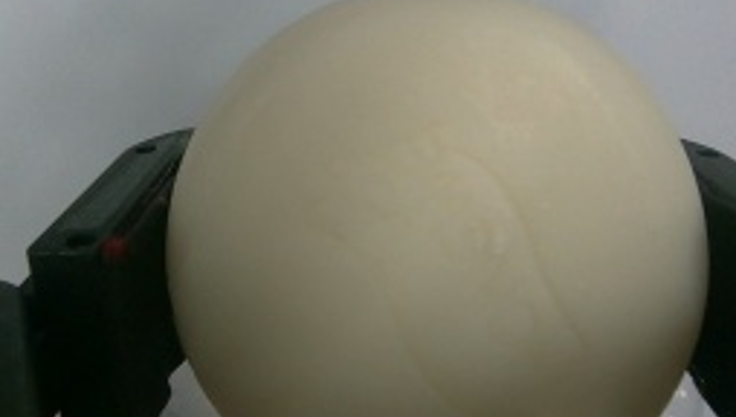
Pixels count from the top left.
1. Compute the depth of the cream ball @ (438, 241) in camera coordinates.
2.7 inches.
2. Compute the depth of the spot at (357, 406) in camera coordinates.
2.8 inches.
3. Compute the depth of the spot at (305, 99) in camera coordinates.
2.8 inches.
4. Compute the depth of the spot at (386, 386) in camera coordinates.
2.8 inches.
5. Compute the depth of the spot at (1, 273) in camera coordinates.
6.9 inches.
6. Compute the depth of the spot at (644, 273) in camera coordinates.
2.8 inches.
